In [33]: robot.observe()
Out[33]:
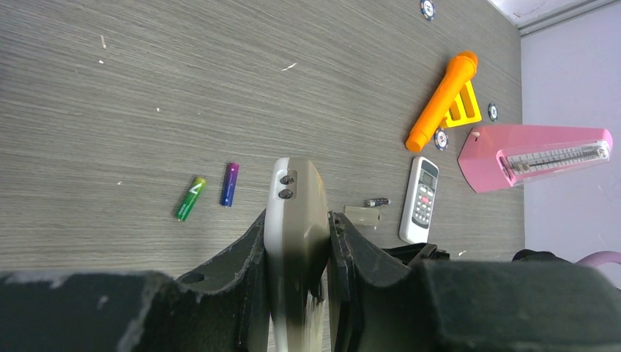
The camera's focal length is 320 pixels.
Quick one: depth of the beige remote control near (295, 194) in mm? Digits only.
110
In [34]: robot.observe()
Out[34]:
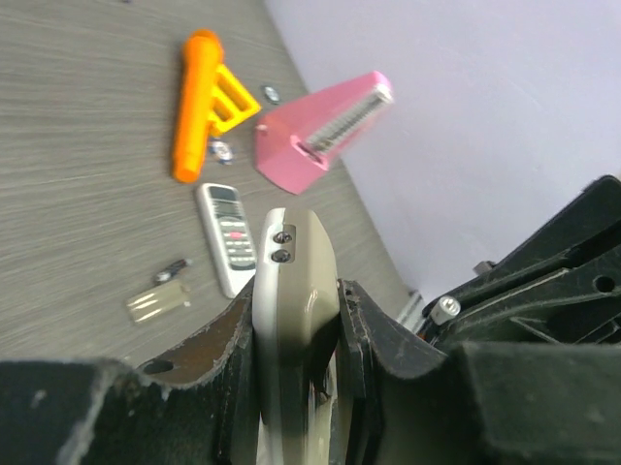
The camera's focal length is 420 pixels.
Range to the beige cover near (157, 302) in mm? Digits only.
377
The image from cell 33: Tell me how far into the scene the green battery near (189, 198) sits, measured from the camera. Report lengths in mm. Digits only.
290
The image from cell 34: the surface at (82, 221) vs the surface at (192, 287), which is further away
surface at (192, 287)
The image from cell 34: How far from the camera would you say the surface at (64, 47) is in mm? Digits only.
412
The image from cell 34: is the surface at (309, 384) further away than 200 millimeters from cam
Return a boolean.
False
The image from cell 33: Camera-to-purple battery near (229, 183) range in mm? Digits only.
314
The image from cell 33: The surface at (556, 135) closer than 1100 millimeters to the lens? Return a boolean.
True
